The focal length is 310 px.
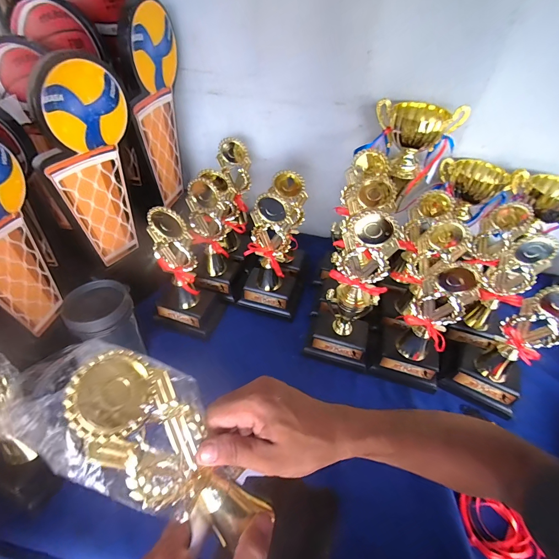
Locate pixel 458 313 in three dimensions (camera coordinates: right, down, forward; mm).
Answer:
(258, 50, 454)

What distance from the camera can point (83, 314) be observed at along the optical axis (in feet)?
1.402

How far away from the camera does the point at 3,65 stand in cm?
42.5

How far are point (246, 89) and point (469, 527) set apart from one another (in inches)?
30.59

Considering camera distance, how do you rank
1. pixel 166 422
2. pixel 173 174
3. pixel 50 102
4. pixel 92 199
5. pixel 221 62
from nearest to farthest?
1. pixel 166 422
2. pixel 50 102
3. pixel 92 199
4. pixel 221 62
5. pixel 173 174

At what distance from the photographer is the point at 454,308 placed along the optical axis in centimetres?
44.9

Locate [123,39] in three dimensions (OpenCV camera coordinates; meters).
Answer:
(-0.226, -0.346, 0.454)

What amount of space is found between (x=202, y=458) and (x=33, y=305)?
1.271 ft

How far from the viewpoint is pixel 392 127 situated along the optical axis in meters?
0.534

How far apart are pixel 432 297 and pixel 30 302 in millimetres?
586

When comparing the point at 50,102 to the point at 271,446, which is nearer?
the point at 271,446

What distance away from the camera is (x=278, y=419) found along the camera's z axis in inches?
10.23

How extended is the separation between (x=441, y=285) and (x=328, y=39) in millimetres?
443

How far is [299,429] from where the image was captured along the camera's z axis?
0.261 meters

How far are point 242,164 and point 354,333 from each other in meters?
0.401

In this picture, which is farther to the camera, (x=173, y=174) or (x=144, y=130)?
(x=173, y=174)

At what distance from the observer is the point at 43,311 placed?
1.595 ft

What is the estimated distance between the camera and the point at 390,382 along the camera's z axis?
0.548m

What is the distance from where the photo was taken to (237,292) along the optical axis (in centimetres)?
63.5

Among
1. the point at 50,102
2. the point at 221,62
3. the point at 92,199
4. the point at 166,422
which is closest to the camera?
the point at 166,422

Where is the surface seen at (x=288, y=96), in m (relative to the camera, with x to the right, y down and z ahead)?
(0.016, -0.351, 0.603)

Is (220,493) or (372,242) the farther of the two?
(372,242)

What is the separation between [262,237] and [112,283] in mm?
247
